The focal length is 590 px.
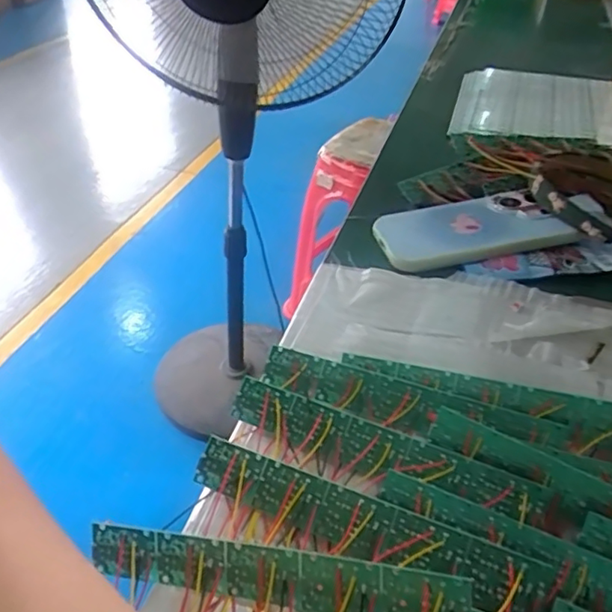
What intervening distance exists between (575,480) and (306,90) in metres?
0.637

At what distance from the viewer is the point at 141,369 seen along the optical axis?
143.6cm

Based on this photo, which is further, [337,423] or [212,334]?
[212,334]

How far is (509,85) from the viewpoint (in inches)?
32.73

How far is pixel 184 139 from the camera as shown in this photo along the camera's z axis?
7.010 feet

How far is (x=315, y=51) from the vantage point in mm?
815

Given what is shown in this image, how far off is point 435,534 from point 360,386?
102 millimetres

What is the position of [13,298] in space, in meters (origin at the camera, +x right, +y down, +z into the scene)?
(-0.790, -0.019, 1.604)

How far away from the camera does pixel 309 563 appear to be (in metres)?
0.250

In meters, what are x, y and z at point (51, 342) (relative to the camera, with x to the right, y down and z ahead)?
(-0.665, 0.095, 1.552)

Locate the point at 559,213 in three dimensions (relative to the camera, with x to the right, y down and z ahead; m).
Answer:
(0.206, -0.075, 0.483)

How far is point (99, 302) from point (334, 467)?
1.474 m

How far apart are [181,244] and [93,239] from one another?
36.0 centimetres

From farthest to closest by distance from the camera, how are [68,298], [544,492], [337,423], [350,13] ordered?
[68,298] > [350,13] > [337,423] > [544,492]

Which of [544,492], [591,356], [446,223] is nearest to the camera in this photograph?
[544,492]

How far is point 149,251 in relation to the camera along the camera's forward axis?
1759mm

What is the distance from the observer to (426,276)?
46.3cm

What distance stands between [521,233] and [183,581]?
0.361 metres

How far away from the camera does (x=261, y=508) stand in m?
0.300

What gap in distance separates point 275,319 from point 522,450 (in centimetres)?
117.0

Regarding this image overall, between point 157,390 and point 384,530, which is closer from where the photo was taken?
point 384,530

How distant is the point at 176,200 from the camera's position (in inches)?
71.88

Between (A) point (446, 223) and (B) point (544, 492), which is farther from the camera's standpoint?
(A) point (446, 223)
